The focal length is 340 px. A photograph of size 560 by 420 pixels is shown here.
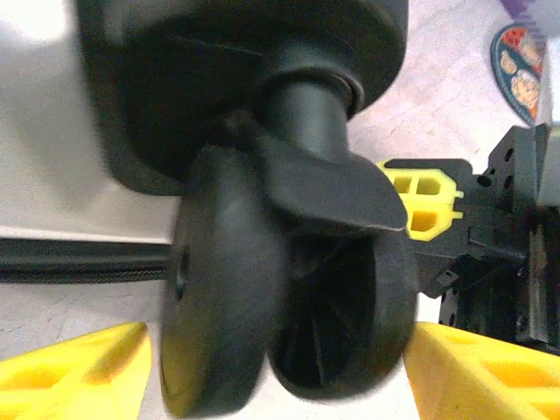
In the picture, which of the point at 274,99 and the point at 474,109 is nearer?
the point at 274,99

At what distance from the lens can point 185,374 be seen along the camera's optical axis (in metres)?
0.070

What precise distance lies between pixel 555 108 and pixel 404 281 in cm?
7.0

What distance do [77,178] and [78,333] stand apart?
4.22 inches

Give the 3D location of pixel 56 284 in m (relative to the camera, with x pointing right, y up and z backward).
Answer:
(-0.145, -0.049, -0.226)

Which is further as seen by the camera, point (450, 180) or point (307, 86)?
point (450, 180)

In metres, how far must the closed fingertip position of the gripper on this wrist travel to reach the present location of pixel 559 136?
0.099

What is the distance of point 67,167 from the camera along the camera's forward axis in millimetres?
245

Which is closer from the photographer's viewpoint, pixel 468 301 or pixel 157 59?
pixel 157 59

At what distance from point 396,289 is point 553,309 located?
0.089 meters

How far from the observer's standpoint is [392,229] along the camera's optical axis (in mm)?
70

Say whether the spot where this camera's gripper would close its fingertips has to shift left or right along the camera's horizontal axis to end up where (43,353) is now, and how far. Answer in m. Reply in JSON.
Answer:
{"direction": "left", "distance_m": 0.049}

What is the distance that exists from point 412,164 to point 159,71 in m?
0.126

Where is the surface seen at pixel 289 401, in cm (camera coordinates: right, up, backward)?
(1.0, -14.1, -25.3)

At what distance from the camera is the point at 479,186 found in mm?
151

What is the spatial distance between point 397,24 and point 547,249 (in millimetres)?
107

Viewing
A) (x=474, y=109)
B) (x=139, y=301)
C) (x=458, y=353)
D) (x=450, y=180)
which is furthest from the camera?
(x=474, y=109)

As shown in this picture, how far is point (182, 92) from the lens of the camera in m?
0.088

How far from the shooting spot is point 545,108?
100mm

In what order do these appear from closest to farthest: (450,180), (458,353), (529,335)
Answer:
(458,353) → (529,335) → (450,180)

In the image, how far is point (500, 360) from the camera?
0.069 m

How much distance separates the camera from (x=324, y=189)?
0.210ft

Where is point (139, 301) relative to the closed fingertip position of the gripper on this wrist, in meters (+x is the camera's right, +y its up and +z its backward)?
(-0.096, -0.028, -0.147)

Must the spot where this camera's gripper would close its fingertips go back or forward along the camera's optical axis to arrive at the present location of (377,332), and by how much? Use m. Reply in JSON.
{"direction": "back", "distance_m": 0.024}

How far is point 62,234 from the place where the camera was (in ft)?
0.769

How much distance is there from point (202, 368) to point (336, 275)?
0.035 metres

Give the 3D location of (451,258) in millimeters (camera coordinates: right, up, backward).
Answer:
(69, -19, -134)
